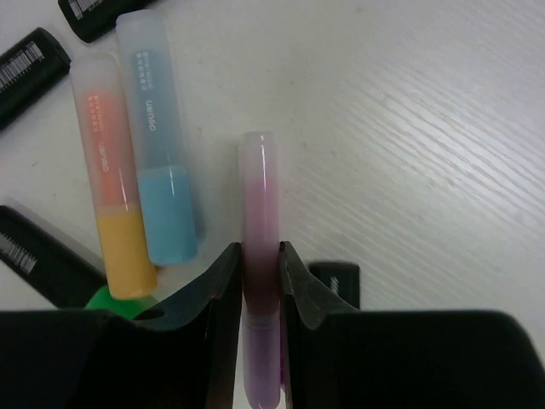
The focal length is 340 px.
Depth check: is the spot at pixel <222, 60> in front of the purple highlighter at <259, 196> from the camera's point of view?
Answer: No
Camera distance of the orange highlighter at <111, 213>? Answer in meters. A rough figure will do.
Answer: ~0.15 meters
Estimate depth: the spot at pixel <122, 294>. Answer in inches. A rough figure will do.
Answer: ~6 inches
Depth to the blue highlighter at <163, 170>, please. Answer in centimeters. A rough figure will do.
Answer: ~15 centimeters
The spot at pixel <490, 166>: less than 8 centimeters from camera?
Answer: No
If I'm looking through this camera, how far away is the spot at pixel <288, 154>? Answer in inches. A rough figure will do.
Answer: ~6 inches
